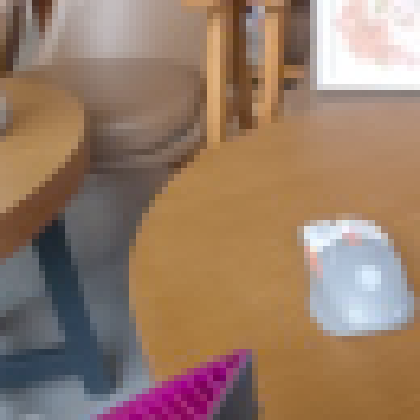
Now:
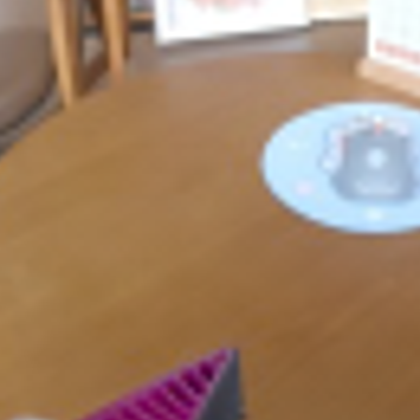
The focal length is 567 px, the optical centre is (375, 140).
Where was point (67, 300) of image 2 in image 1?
[299, 300]
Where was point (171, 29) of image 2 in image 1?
[331, 76]
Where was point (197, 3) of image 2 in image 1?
[356, 55]
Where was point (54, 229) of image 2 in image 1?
[270, 233]
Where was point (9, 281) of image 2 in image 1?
[224, 277]
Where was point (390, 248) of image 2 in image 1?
out of view
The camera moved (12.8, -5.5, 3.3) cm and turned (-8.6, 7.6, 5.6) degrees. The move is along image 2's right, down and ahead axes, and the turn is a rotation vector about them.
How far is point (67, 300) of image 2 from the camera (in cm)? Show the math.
In image 1: (299, 300)
Lens distortion: too large to triangulate
Estimated depth ≈ 36.0 cm
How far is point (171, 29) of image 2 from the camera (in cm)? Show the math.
In image 1: (331, 76)
Lens distortion: too large to triangulate
Estimated depth ≈ 95.2 cm
